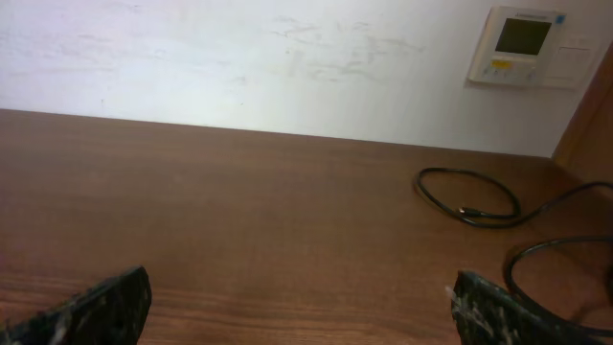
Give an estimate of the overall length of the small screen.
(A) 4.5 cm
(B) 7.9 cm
B
